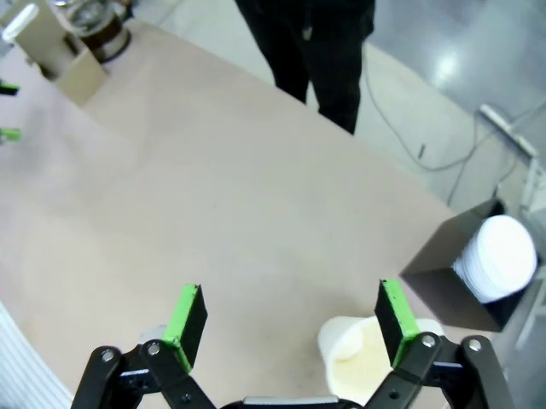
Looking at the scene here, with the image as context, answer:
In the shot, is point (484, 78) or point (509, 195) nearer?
point (509, 195)

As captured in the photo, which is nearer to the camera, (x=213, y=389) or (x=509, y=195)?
(x=213, y=389)

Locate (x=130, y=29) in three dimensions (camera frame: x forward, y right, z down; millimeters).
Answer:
(504, -289, -366)

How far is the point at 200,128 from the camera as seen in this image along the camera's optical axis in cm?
45.5

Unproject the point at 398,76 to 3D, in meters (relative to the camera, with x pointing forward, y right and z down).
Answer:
(1.521, 0.697, -0.750)

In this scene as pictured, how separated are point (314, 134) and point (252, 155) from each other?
0.098 metres

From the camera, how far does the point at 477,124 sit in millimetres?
1455

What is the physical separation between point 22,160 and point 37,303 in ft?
0.888

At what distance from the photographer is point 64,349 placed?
0.378 m

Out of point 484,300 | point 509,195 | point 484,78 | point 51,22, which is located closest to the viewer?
point 484,300

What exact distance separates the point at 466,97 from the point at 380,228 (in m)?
1.606

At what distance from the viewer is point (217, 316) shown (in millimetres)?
396

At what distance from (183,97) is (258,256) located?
28.1 centimetres

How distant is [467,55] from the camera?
156.3 cm

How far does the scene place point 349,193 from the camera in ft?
1.425

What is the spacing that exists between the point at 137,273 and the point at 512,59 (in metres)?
2.568

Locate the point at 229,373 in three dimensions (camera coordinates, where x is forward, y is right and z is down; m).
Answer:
(0.378, -0.059, 0.220)

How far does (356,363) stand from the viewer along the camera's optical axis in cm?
37.9

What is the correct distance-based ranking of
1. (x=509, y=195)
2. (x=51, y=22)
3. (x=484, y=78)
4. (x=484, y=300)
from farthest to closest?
(x=484, y=78) > (x=509, y=195) > (x=51, y=22) > (x=484, y=300)

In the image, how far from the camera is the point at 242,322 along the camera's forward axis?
39.4cm

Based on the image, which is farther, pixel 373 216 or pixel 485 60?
pixel 485 60

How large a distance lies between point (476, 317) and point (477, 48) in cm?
212.6

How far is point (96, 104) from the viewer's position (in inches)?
18.43
